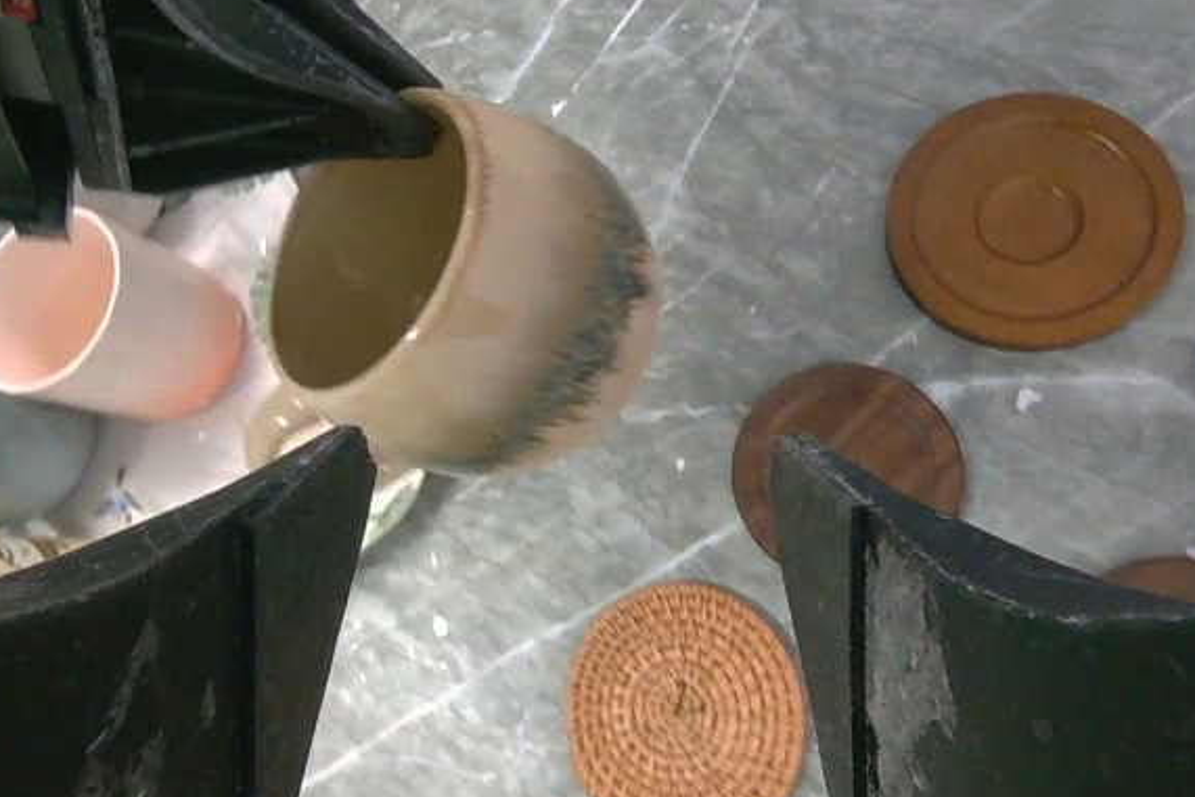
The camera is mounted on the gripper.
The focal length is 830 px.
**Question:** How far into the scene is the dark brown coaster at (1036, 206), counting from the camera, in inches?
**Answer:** Approx. 13.1in

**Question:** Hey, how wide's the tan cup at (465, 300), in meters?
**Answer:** Approx. 0.107m

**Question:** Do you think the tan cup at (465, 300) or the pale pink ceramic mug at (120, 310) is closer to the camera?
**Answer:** The tan cup

